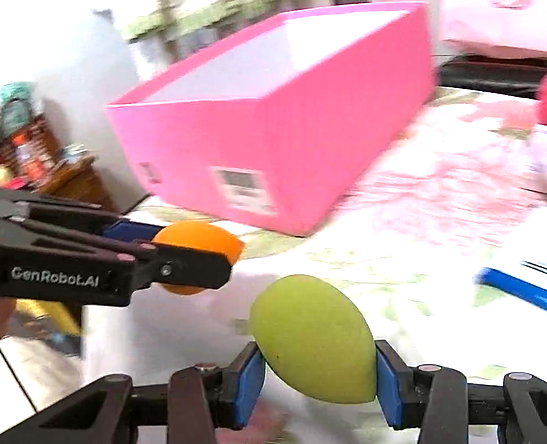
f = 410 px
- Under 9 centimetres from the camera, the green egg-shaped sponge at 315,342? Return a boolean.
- false
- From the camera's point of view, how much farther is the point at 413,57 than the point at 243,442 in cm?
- about 19.4 centimetres
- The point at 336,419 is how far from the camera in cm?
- about 17.8 centimetres
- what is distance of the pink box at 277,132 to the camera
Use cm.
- about 25.0 centimetres
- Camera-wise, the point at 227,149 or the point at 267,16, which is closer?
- the point at 227,149
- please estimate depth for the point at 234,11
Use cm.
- about 107.6 centimetres
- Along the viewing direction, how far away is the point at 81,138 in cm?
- about 149.3 centimetres
